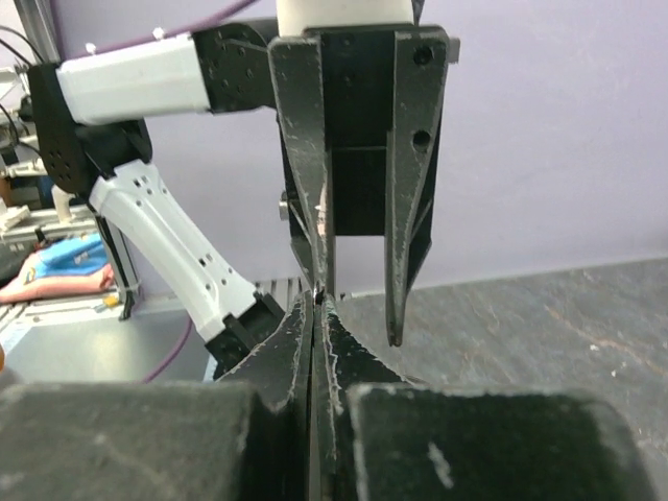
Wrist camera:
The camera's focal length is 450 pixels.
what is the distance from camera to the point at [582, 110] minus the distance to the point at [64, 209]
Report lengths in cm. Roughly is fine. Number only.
-43
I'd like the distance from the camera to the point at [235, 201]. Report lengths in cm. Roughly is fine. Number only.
75
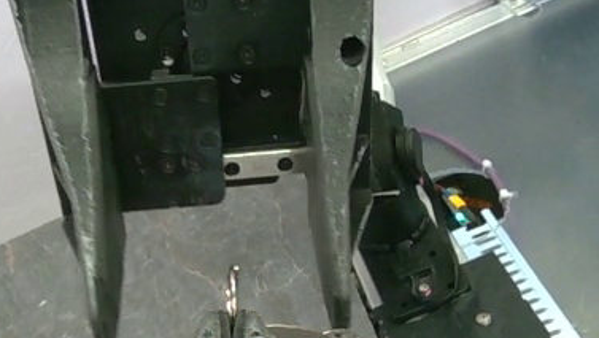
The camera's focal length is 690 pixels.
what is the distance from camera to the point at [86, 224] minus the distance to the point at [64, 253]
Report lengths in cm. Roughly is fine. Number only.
-60
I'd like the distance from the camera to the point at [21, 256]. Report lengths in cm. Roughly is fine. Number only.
81
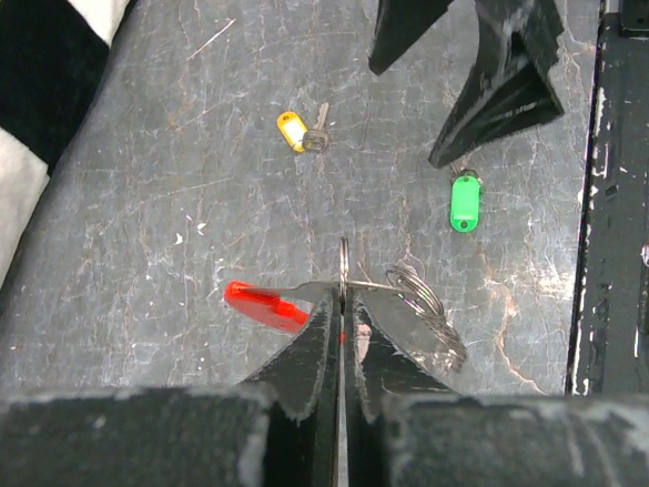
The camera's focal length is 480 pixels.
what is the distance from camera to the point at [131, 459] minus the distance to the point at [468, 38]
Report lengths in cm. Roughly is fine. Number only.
-41
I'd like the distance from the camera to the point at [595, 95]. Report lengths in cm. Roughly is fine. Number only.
40
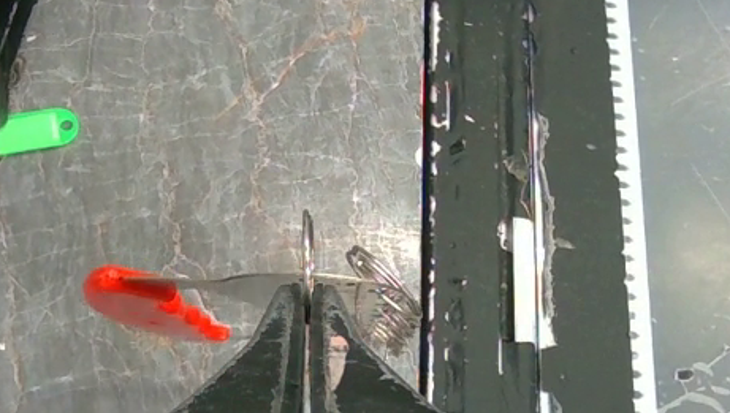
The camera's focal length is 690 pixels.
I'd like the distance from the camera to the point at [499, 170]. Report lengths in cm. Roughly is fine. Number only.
40
